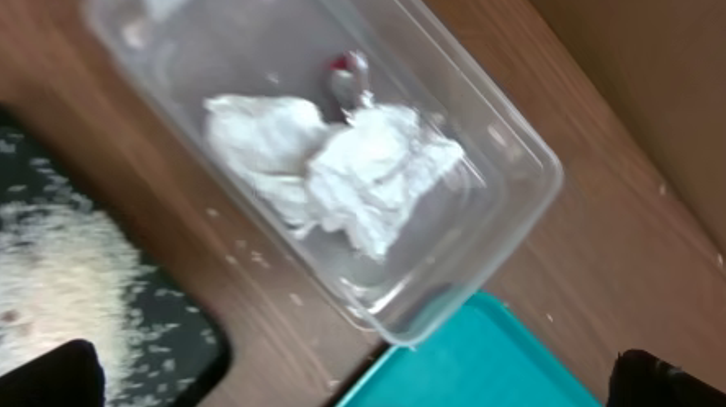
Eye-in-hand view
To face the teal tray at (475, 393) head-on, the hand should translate 0.102 m to the right and 0.296 m down.
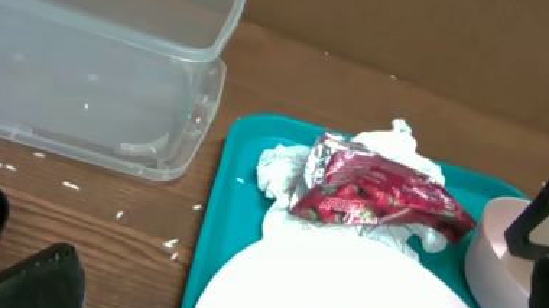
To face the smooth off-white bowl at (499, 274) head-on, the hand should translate 0.121 m to the right and 0.157 m down.
